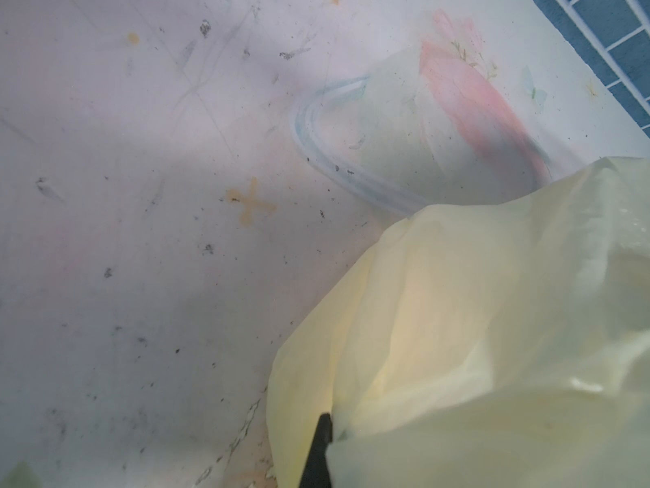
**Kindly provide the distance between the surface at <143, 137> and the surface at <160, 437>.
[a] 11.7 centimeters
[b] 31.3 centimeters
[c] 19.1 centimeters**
[a]

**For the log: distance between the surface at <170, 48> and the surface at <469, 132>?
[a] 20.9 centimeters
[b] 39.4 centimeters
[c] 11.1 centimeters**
[a]

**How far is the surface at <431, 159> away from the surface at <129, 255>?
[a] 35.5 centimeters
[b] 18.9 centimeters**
[b]

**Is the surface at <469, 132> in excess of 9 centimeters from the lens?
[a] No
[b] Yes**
[b]

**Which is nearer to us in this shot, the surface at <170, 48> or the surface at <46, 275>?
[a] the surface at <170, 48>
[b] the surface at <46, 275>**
[b]

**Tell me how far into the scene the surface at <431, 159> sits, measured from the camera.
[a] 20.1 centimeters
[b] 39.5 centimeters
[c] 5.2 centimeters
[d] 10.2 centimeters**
[a]

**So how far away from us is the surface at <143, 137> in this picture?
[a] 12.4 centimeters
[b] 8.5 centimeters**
[a]

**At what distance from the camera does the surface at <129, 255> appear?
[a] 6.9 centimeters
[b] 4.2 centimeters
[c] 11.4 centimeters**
[c]

